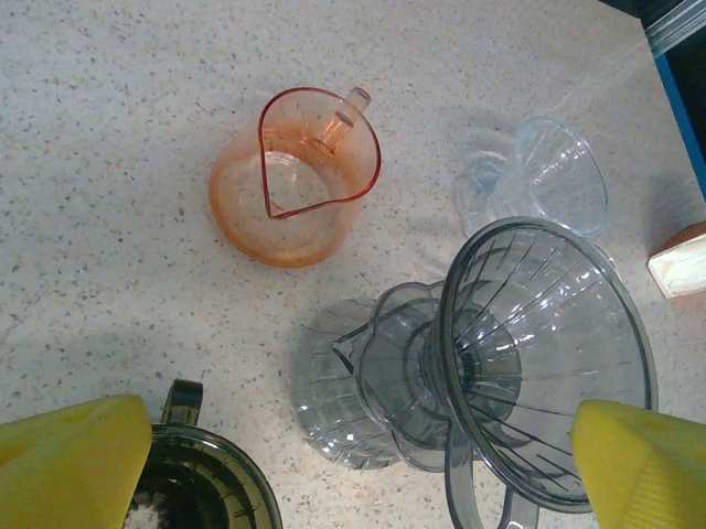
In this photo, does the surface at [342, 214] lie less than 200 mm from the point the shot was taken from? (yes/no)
no
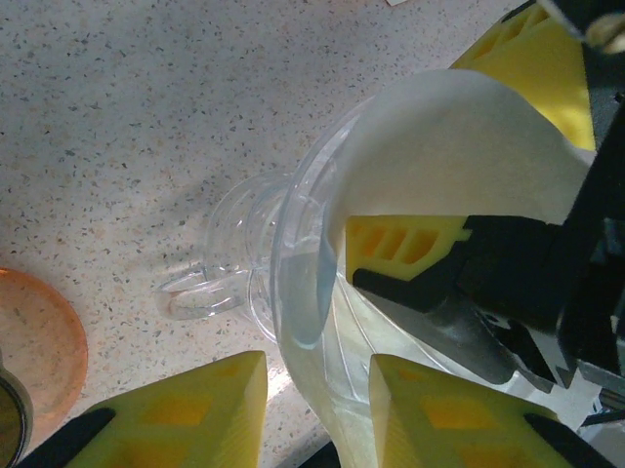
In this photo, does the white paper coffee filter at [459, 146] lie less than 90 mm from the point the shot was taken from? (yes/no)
no
